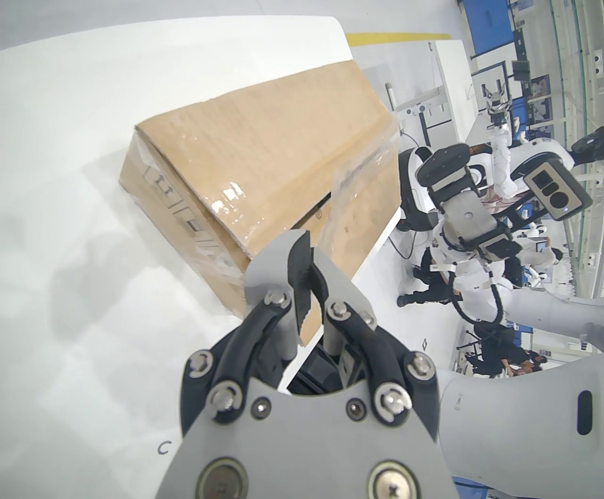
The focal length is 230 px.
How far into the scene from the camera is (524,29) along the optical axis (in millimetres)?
3714

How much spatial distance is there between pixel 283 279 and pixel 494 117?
1.691 m

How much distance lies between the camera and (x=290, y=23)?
43.2 centimetres

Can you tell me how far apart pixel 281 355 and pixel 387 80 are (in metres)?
2.707

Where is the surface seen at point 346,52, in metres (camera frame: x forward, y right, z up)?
(0.562, 0.096, 0.510)

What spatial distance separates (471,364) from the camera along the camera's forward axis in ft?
11.538

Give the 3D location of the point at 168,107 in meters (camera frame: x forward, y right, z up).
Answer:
(0.288, -0.186, 0.188)

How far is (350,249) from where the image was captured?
11.54 inches

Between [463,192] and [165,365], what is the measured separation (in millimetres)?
437

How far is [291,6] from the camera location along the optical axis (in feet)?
4.150

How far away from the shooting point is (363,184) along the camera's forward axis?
0.997 feet

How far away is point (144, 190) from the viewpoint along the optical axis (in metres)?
0.211

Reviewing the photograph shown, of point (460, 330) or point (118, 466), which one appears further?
point (460, 330)

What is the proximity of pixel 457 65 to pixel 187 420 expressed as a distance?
208.4cm

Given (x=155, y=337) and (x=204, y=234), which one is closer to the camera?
(x=204, y=234)

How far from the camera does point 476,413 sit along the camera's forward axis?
42.4 centimetres

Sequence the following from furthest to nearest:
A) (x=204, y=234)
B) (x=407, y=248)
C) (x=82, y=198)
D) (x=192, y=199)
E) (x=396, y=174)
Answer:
(x=407, y=248) → (x=396, y=174) → (x=82, y=198) → (x=204, y=234) → (x=192, y=199)

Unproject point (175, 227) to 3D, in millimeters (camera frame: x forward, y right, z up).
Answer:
(229, -138, 22)

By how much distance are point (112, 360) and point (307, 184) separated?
30.4cm

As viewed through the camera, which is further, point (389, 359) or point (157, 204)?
point (157, 204)

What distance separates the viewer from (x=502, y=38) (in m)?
3.963

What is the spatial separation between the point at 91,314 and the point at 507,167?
6.151ft

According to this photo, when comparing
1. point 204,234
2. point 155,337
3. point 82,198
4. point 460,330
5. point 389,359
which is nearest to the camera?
point 389,359
